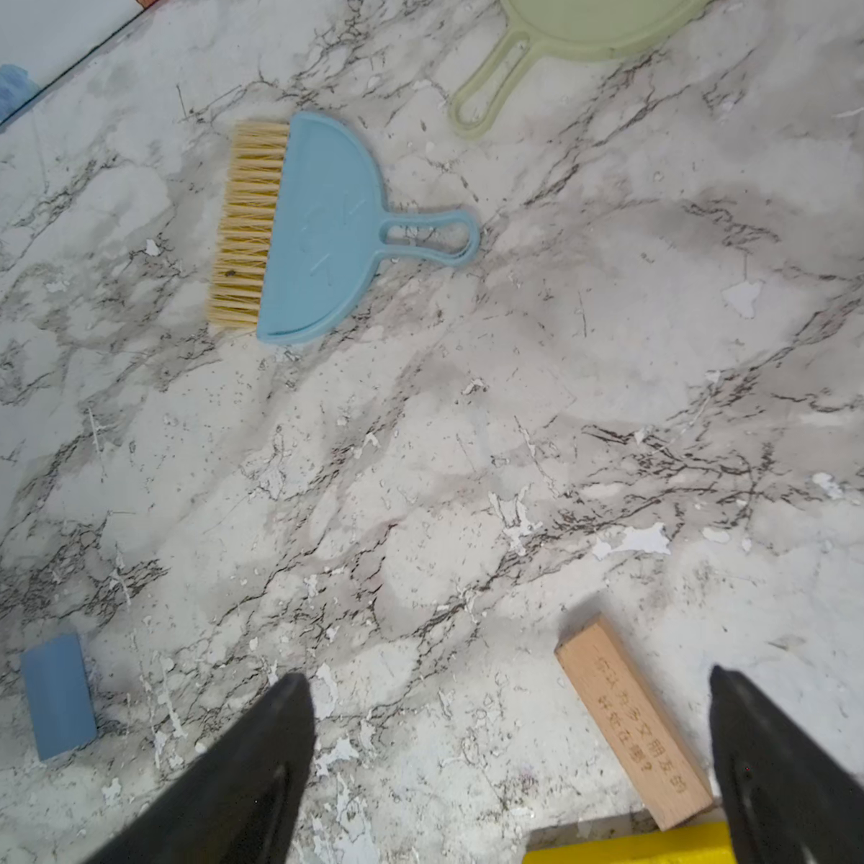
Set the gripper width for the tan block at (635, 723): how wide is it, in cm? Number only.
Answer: 2.7
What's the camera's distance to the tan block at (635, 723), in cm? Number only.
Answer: 20.0
